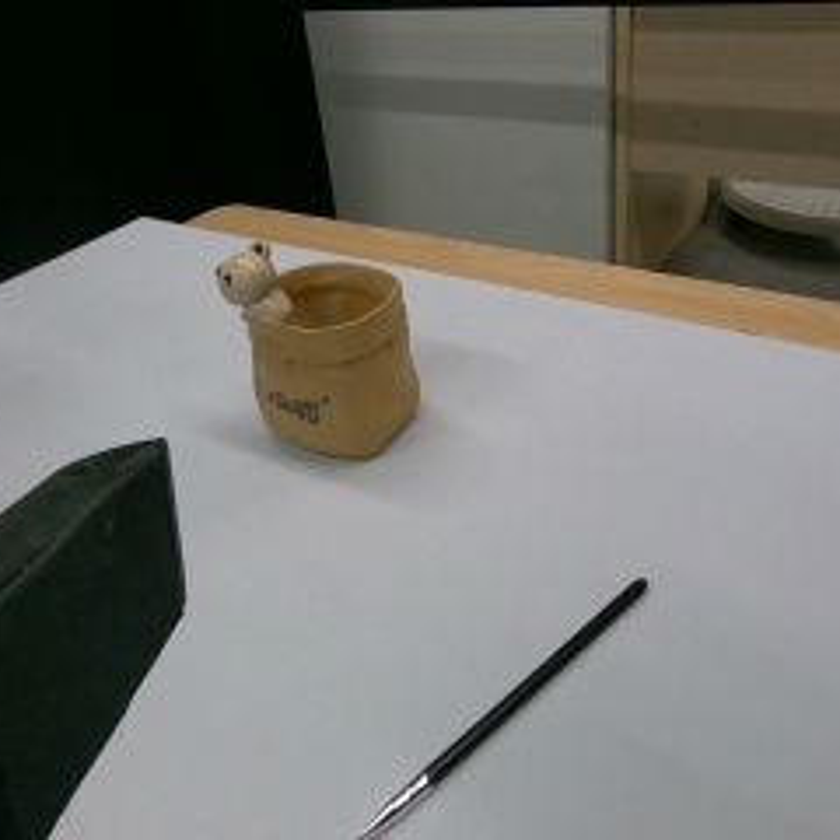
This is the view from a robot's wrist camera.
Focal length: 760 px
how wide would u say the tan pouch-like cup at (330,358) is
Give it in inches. 3.0 in
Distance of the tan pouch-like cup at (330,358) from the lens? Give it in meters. 0.348 m
